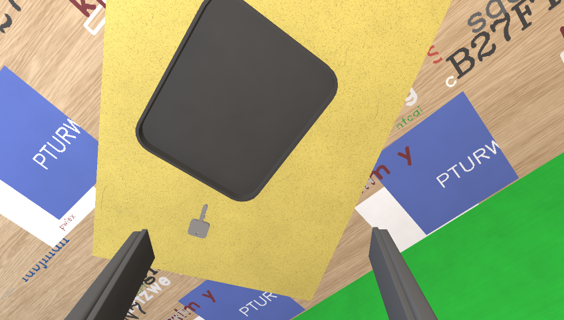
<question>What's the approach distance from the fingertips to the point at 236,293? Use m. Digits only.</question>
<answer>0.244</answer>
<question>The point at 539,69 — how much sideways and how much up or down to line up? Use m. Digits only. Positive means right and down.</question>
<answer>(0.283, -0.011)</answer>
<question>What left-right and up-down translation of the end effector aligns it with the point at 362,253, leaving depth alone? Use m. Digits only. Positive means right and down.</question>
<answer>(0.120, 0.241)</answer>
